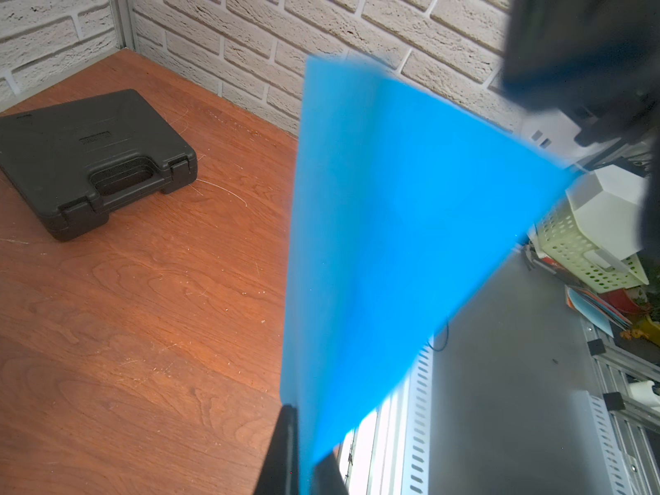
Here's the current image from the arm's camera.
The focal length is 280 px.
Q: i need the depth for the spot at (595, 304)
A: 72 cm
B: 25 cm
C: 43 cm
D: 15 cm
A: A: 72 cm
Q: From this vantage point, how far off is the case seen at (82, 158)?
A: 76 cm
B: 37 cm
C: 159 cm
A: B: 37 cm
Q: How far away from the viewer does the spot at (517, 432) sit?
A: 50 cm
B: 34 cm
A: A: 50 cm
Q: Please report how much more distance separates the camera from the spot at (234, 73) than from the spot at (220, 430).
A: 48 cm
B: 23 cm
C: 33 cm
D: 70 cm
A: C: 33 cm
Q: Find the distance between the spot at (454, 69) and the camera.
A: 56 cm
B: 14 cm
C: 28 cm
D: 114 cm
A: A: 56 cm
